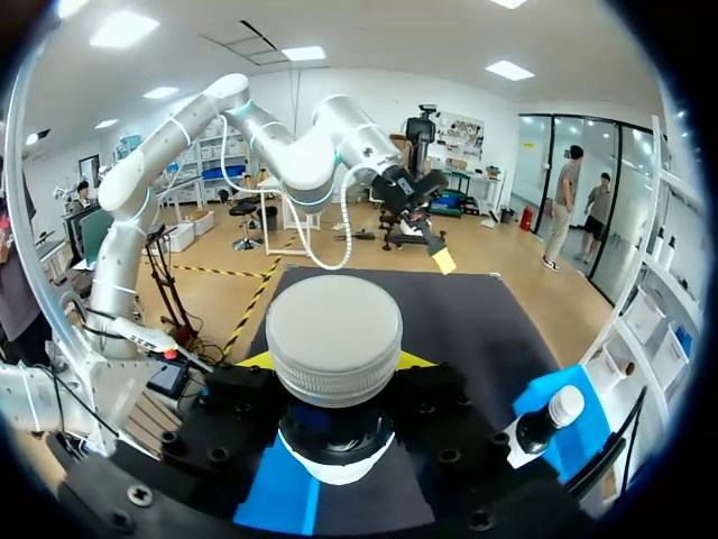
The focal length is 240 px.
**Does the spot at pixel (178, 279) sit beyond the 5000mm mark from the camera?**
No.

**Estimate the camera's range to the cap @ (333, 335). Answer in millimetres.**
68mm.

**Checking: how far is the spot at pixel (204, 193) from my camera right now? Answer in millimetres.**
3781mm.

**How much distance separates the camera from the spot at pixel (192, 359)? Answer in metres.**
0.599m.

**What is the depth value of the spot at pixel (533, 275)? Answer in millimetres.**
2133mm.

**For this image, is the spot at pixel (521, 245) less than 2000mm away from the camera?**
No.

